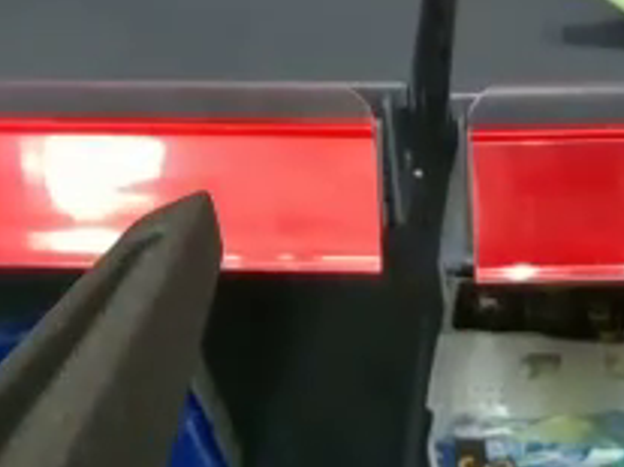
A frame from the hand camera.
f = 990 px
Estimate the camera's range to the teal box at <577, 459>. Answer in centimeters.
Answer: It's roughly 42.0 centimeters from the lens.
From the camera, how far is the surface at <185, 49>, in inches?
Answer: Looks like 10.6 inches.
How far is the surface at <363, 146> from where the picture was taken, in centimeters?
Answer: 24.4 centimeters or so.
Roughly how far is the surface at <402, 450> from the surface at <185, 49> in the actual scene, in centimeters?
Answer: About 43.3 centimeters, straight-line.
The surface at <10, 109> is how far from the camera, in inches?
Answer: 10.6 inches.
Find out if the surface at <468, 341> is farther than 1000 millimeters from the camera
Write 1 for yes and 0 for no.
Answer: 0
